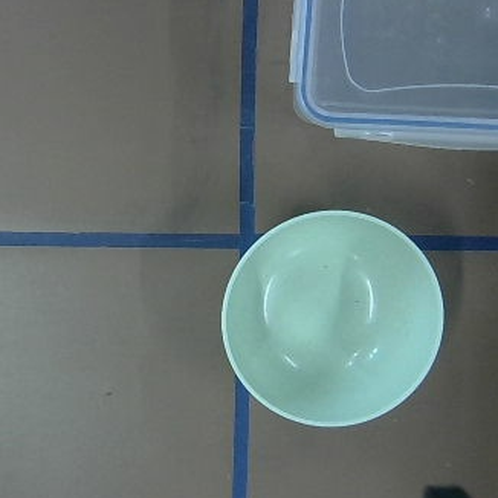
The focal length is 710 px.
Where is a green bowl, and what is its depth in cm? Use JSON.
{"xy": [332, 310], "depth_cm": 47.8}
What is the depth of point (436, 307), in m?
0.425
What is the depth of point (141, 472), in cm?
50.0
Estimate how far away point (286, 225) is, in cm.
42.7
